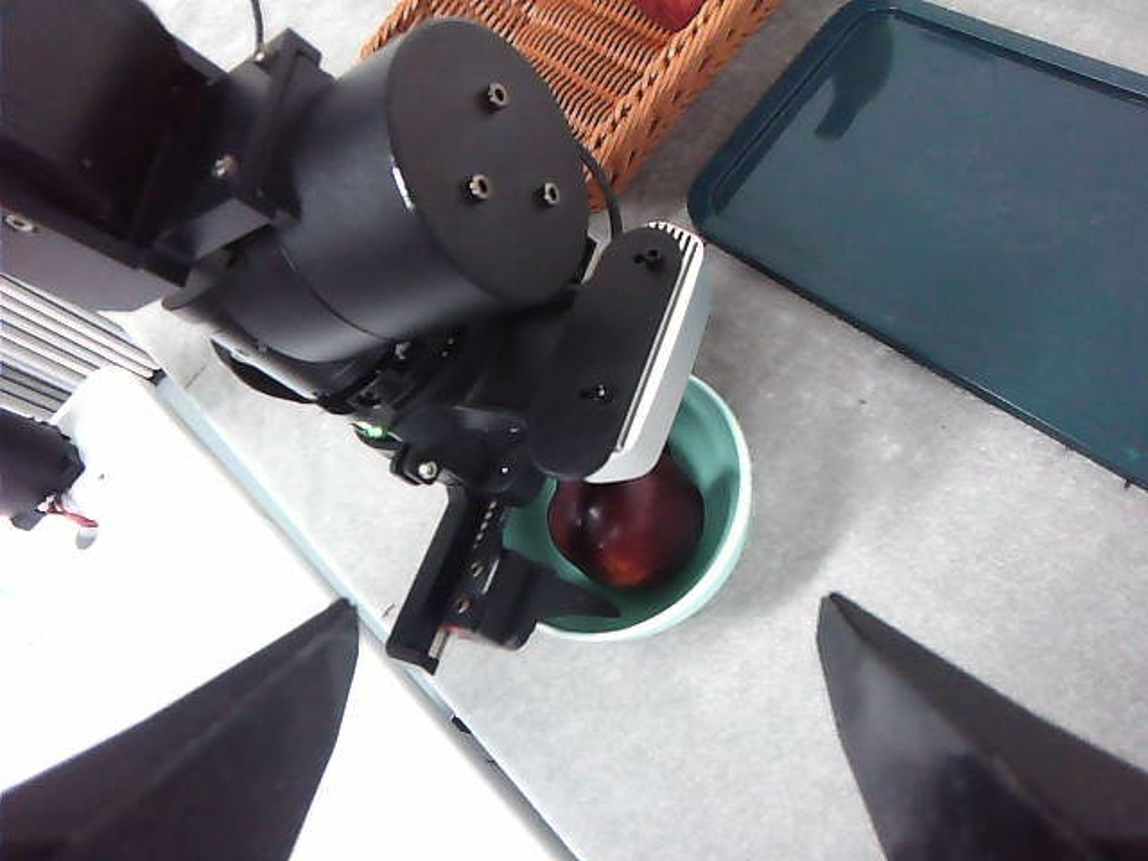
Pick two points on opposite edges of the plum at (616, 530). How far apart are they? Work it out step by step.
Physical size ≈ 6.0 cm
Opposite edges: (560, 549), (702, 503)
Apparent size = sqrt((702 - 560)^2 + (549 - 503)^2) = 149 px
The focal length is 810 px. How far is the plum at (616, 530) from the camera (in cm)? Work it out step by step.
Distance from the camera = focal length * physical size / apparent size = 810 * 6.0 / 149 = 32.6 cm
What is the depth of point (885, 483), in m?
0.343
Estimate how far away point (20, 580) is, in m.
0.508
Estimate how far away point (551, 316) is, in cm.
21.2
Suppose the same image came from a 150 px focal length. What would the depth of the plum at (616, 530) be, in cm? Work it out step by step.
Distance from the camera = focal length * physical size / apparent size = 150 * 6.0 / 149 = 6.0 cm
